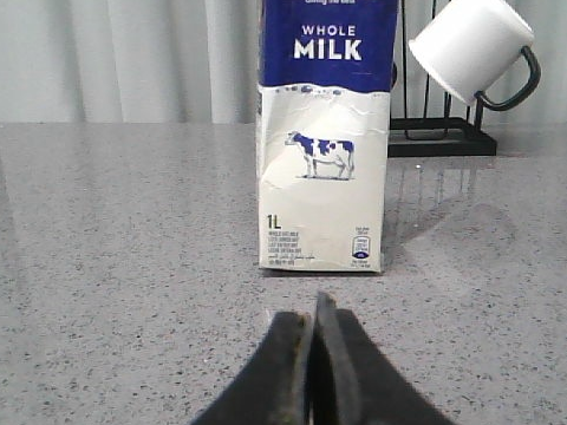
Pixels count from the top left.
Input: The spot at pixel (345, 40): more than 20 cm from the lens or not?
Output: yes
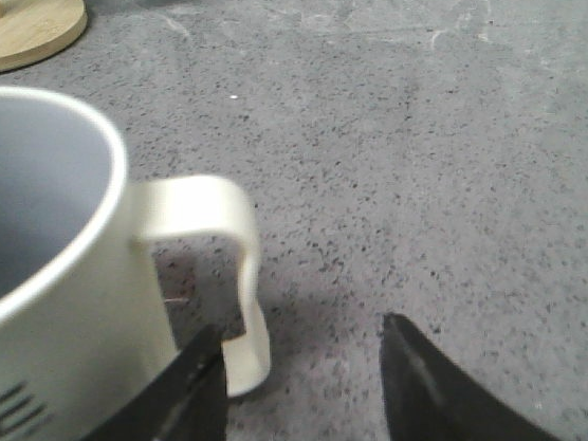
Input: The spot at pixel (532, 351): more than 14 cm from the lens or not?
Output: yes
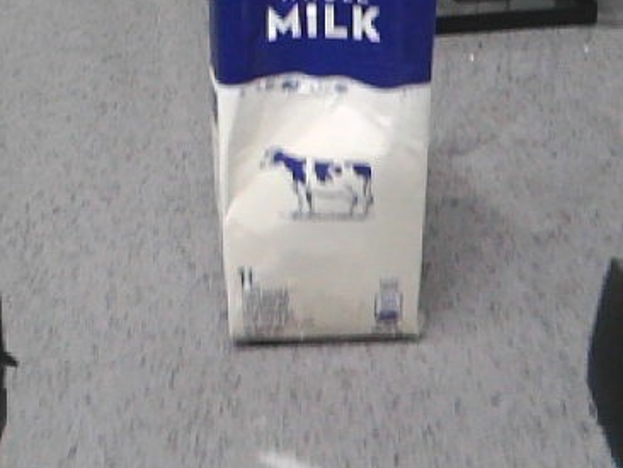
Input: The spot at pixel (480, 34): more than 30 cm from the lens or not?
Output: yes
